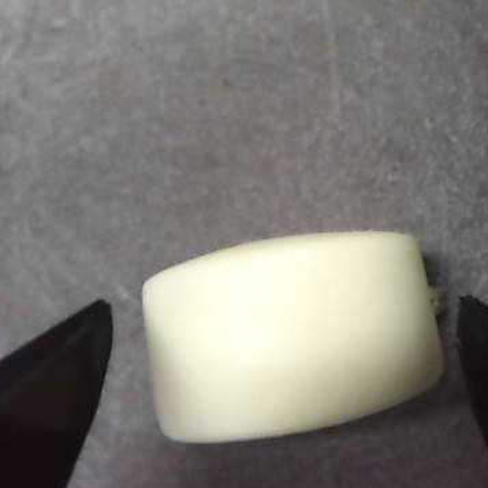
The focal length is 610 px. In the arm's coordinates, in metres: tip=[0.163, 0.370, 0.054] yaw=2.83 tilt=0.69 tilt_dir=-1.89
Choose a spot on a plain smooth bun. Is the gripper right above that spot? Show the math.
Plain smooth bun: at (294, 350)
Spot straight below the gripper: (289, 319)
Offset right in the picture ≈ 0.001 m
Offset up in the picture ≈ -0.006 m
Picture right, in the arm's axes = (cos(yaw), sin(yaw)) = (cos(2.83), sin(2.83)) = (-0.952, 0.307)
Picture up, in the arm's axes = (-sin(yaw), cos(yaw)) = (-0.307, -0.952)
Move = offset right × picture right + offset up × picture up = 0.001 × (-0.952, 0.307) + (-0.006) × (-0.307, -0.952) = (0.001, 0.006) m
Goal = tip + move = (0.163, 0.370) + (0.001, 0.006) = (0.164, 0.376) m
Length of the move = √(0.001² + 0.006²) = 0.006 m
Lined up (within 0.02 m)? 0.006 < 0.02, so yes
